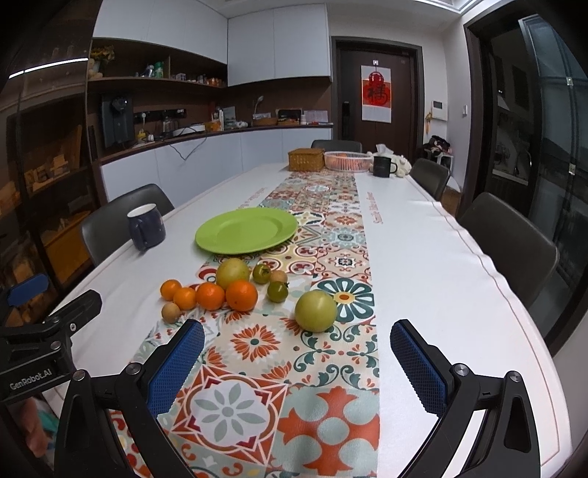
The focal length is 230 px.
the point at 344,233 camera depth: 18.7 inches
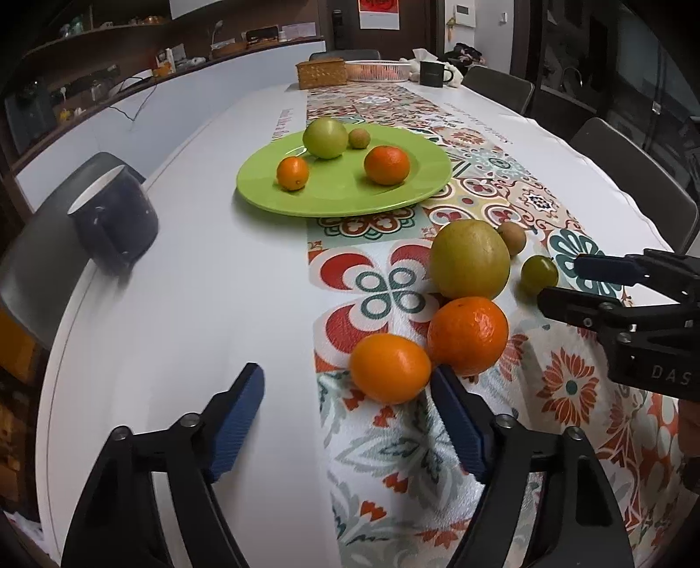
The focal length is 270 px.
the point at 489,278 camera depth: 5.0 inches
